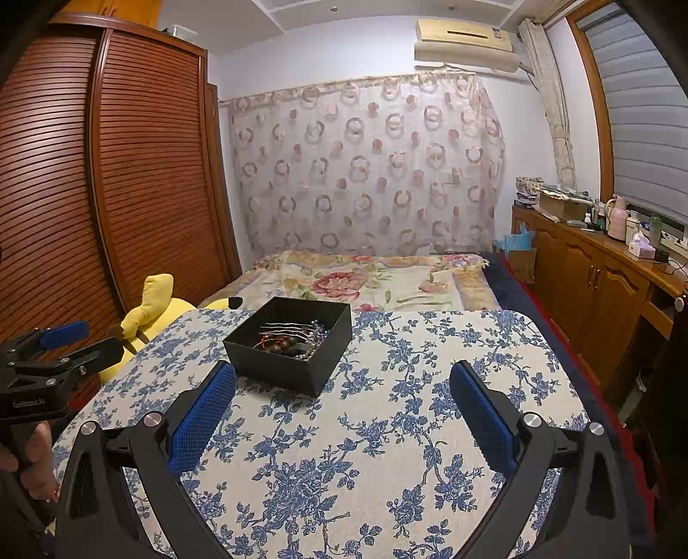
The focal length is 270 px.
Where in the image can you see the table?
[387, 430]

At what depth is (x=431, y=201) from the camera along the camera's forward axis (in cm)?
196.2

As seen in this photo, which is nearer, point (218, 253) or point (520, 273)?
point (218, 253)

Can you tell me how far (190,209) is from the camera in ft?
3.611

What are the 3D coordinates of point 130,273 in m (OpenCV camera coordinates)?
(-0.796, -0.063, 0.755)

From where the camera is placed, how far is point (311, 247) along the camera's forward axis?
229.9 centimetres

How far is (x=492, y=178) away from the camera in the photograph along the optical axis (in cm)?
174.9

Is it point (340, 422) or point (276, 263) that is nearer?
point (340, 422)

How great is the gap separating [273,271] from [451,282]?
908mm

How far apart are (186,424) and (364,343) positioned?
31.8 cm

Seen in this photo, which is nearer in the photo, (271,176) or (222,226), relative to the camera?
(222,226)

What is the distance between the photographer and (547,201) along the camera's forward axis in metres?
1.294

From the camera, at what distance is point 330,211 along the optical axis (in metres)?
2.142

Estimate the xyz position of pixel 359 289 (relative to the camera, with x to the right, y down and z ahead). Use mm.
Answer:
(76, -4, 1186)

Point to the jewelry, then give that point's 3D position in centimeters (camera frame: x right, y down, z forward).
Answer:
[295, 338], at (-6.3, 6.4, 34.6)

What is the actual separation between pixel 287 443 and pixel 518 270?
6.050 ft

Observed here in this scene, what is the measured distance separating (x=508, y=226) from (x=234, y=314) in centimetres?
225.3

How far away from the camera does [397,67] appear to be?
1.536m

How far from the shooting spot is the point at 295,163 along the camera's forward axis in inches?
79.09
